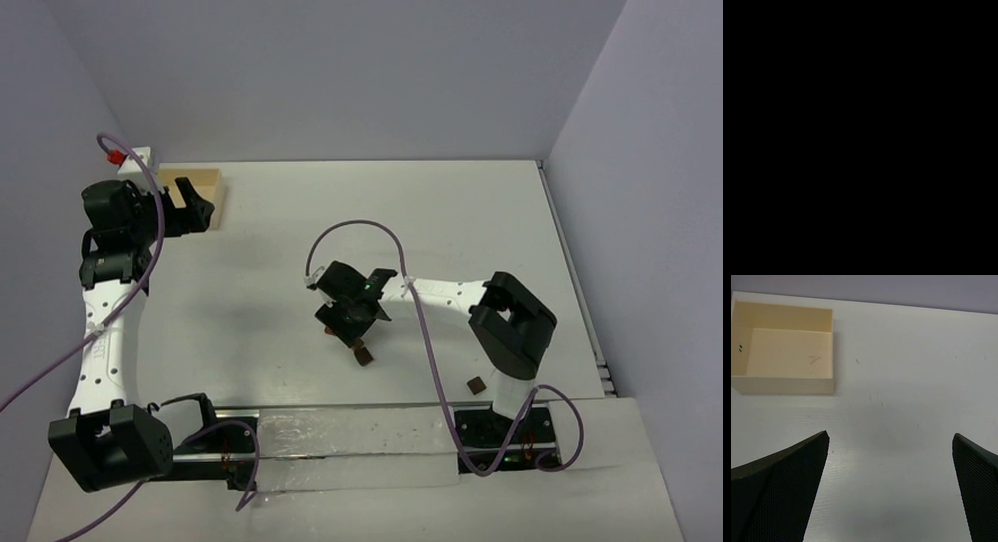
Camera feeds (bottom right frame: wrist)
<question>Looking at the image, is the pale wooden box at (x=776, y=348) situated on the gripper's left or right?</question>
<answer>Left</answer>
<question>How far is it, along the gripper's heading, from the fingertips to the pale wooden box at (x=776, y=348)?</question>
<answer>Roughly 0.288 m</answer>
